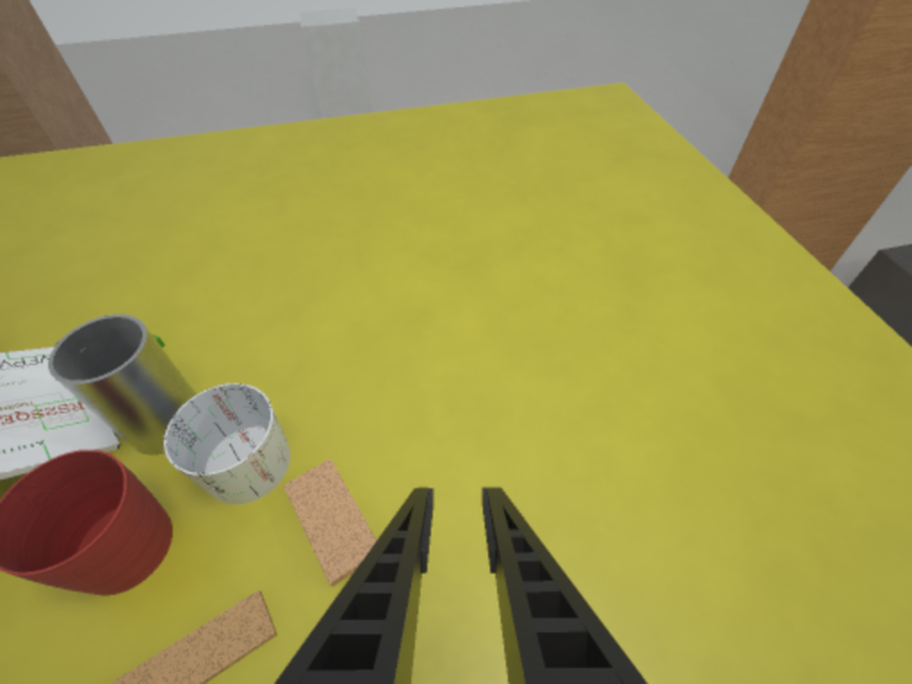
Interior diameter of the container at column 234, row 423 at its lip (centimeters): 7.4
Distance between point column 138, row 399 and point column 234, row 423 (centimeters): 7.6
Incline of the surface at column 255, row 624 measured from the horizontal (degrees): 0
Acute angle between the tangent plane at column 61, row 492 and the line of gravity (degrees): 4
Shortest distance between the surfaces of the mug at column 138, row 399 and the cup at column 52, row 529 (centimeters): 3.6
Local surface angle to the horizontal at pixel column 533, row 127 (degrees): 0
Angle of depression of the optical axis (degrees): 50
